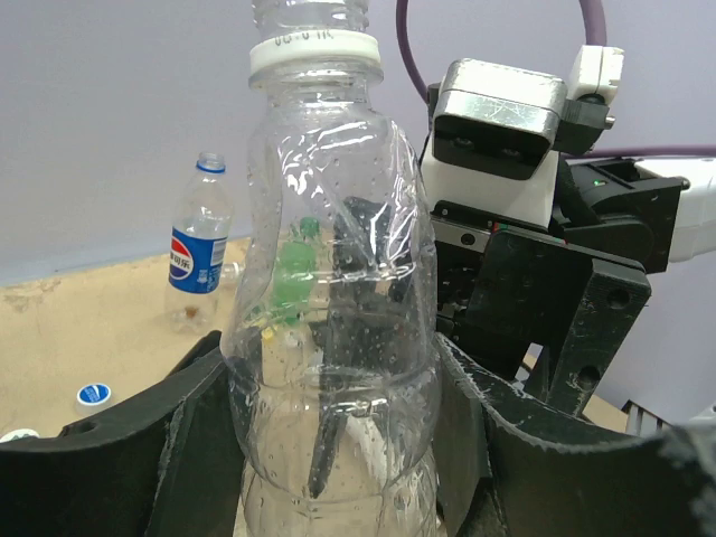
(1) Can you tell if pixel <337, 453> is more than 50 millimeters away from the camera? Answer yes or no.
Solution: Yes.
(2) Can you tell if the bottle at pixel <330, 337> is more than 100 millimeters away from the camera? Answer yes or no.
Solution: No.
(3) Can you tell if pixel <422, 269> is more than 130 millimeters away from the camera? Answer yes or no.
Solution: No.
